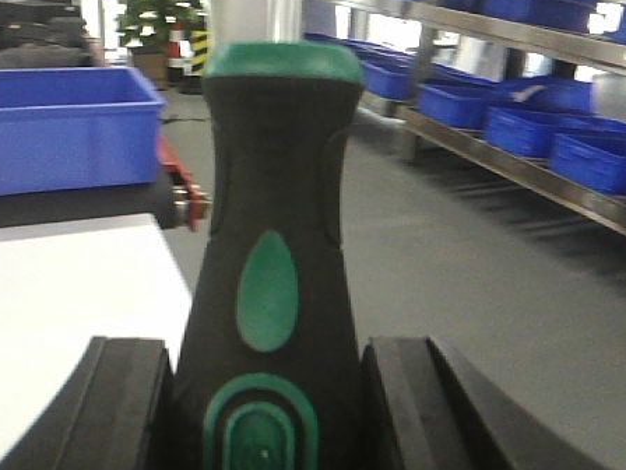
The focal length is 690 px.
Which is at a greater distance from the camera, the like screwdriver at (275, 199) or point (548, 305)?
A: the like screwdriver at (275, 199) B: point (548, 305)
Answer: B
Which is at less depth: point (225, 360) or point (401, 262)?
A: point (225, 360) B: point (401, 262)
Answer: A
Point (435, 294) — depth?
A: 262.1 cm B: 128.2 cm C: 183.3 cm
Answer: A
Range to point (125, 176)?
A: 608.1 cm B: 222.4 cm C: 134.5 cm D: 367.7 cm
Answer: C
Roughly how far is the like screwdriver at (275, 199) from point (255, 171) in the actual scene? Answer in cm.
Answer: 0.5 cm.
